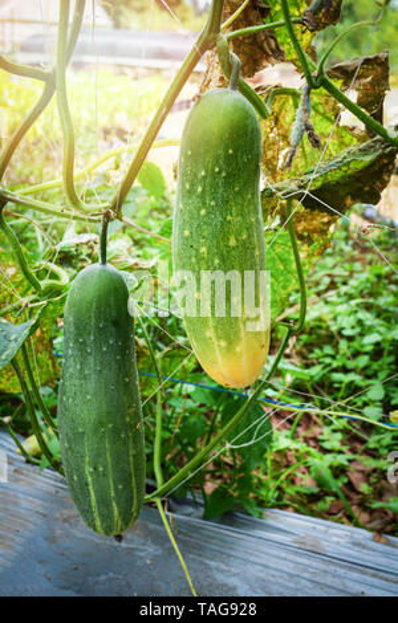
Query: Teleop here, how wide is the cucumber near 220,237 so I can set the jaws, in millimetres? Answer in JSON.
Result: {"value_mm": 59}
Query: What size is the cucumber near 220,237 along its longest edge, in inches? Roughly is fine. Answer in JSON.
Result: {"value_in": 8}
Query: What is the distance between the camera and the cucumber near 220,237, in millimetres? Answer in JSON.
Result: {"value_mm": 522}
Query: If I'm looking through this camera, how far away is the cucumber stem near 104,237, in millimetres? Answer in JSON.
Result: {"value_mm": 569}
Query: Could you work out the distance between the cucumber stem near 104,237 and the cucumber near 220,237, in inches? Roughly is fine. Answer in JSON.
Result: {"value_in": 4}
